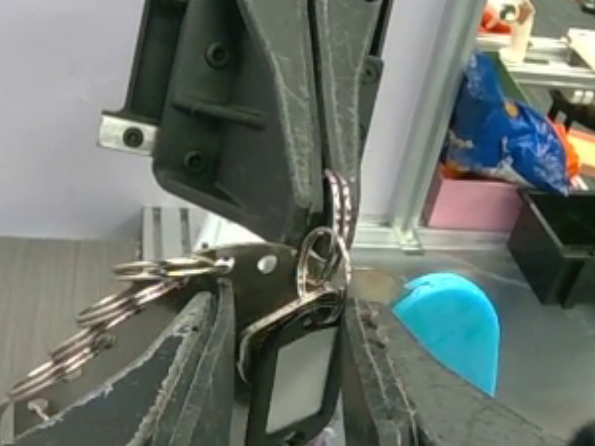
Q: How much extra distance from the camera does pixel [506, 343] have compared with pixel [467, 395]? (in centimetres) Leave out the unit.
A: 68.0
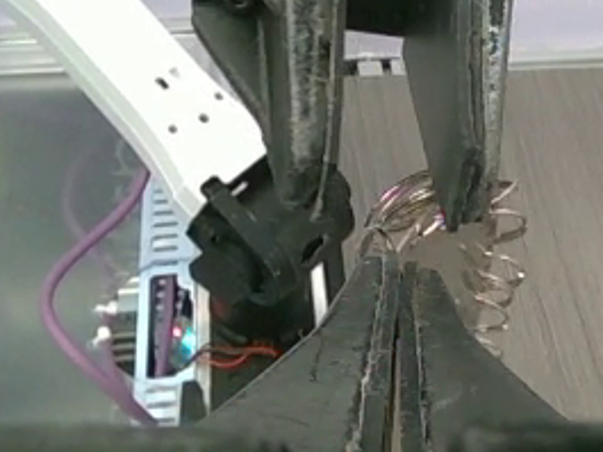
Q: How much extra distance from the camera does pixel [579, 371] have compared with pixel [415, 94]? (in centimetres) Leave out the unit.
A: 38.3
